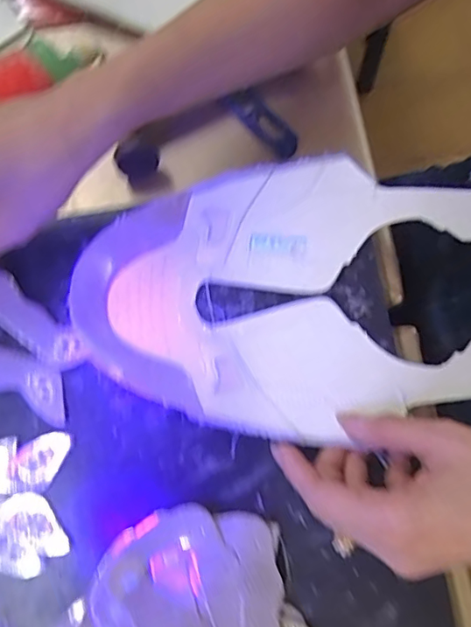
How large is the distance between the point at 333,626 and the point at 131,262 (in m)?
0.236

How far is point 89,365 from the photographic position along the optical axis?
31.7 centimetres

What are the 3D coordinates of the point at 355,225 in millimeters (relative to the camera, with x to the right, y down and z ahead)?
(74, -55, 338)

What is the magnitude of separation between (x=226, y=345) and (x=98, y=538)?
131 millimetres

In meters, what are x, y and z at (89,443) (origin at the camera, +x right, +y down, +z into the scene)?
(-0.084, 0.076, 0.302)

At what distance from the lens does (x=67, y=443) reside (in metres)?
0.301

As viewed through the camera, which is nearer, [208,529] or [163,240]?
[208,529]

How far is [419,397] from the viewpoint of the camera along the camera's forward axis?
1.015ft

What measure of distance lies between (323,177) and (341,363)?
0.120m

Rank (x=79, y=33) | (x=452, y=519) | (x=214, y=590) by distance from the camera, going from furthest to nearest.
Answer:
(x=79, y=33)
(x=214, y=590)
(x=452, y=519)

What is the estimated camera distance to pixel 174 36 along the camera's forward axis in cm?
29.6

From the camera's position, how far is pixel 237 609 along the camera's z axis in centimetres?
26.8

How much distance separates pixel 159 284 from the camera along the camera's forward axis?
0.329 m

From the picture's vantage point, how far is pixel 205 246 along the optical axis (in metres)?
0.336

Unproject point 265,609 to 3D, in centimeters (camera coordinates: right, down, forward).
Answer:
(1.6, 15.5, 27.0)

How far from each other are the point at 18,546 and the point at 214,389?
5.51 inches

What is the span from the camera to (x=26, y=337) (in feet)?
1.031

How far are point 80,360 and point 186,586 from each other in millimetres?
141

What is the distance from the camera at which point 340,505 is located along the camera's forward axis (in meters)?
0.241

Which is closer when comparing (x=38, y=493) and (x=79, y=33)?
(x=38, y=493)

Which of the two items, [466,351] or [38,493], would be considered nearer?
[38,493]

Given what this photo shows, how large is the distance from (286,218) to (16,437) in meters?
0.210

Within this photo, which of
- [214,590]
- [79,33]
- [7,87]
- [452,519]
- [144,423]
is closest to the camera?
[452,519]
